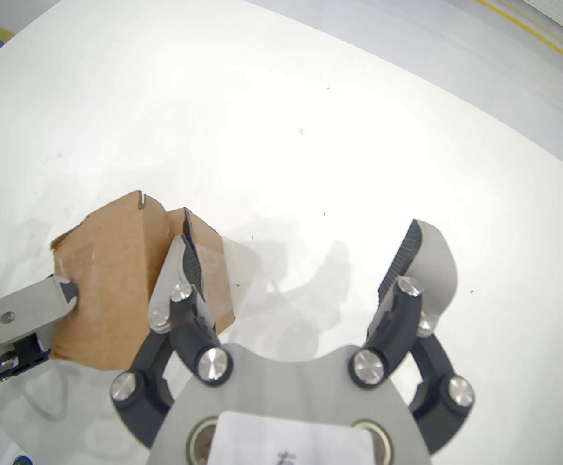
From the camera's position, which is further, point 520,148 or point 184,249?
point 520,148

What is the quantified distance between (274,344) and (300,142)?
0.22 m

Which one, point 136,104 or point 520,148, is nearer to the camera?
point 136,104

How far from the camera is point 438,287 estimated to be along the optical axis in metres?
0.08

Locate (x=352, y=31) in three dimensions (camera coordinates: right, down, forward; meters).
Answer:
(0.422, -1.290, 1.368)

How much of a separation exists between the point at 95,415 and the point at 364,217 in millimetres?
310

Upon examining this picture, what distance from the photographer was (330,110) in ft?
0.89

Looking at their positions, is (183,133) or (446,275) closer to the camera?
(446,275)

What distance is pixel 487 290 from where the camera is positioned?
0.22 meters

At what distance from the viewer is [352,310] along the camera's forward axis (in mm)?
201

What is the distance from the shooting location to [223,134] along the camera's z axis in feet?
0.81

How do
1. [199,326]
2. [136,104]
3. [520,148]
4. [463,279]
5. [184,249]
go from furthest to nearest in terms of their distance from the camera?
1. [520,148]
2. [136,104]
3. [463,279]
4. [184,249]
5. [199,326]

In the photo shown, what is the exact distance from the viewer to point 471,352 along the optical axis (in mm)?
198

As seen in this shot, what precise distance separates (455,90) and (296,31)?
4.953ft

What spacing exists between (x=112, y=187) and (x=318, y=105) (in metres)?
0.26

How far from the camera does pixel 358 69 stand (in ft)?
0.97

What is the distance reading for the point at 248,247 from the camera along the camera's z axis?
21.0 cm

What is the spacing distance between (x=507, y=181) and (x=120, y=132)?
485mm

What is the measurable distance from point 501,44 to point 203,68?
2459mm

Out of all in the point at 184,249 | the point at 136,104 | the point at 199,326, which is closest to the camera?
the point at 199,326

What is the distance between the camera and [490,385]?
190 millimetres

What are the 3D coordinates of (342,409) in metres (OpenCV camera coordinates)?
(0.013, 0.045, 0.050)

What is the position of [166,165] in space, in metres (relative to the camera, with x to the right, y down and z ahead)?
(-0.135, -0.064, 0.228)
